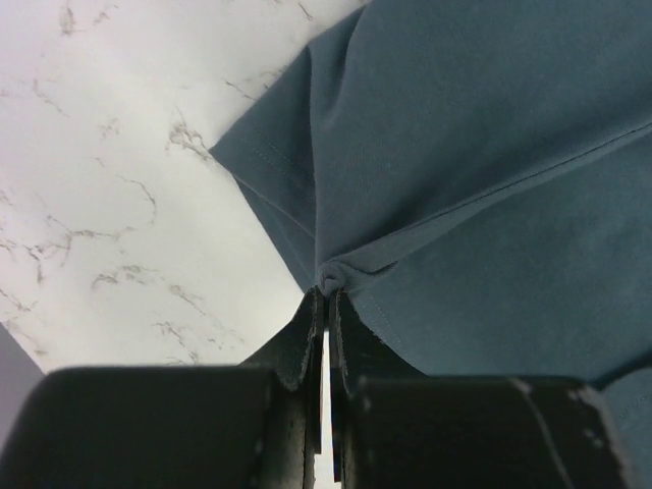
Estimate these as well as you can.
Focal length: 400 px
the surface at (x=336, y=256) depth estimate = 175 mm
the surface at (x=358, y=212) distance from lens = 175 mm
line length the surface at (x=336, y=256) to the surface at (x=358, y=212) = 21 mm
the surface at (x=438, y=248) camera depth = 186 mm
spatial distance the surface at (x=438, y=248) to the surface at (x=218, y=238) = 110 mm
camera depth of the surface at (x=218, y=238) = 207 mm
the surface at (x=280, y=172) camera range = 188 mm
